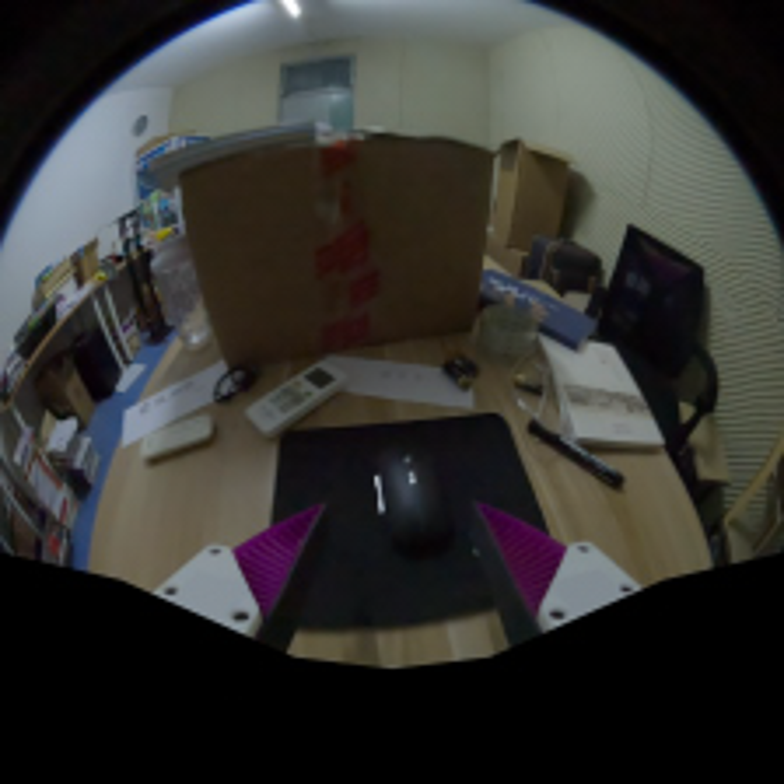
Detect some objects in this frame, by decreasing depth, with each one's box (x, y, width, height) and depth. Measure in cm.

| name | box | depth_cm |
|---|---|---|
| cardboard box | [486, 231, 42, 45] | 172.6 |
| cardboard box | [494, 140, 76, 112] | 140.6 |
| white paper sheet | [329, 357, 143, 53] | 40.8 |
| white paper sheet | [122, 360, 106, 88] | 38.7 |
| clear plastic bottle | [150, 234, 60, 116] | 36.5 |
| white book | [539, 336, 126, 112] | 35.8 |
| white remote control | [245, 360, 101, 78] | 34.7 |
| cardboard box | [178, 136, 316, 228] | 33.4 |
| white remote control | [140, 413, 74, 49] | 31.7 |
| black marker pen | [528, 420, 95, 70] | 29.6 |
| black computer mouse | [378, 448, 77, 108] | 23.2 |
| black mouse pad | [273, 413, 273, 217] | 21.4 |
| white plastic device | [154, 546, 108, 91] | 6.9 |
| white plastic device | [539, 542, 101, 88] | 6.9 |

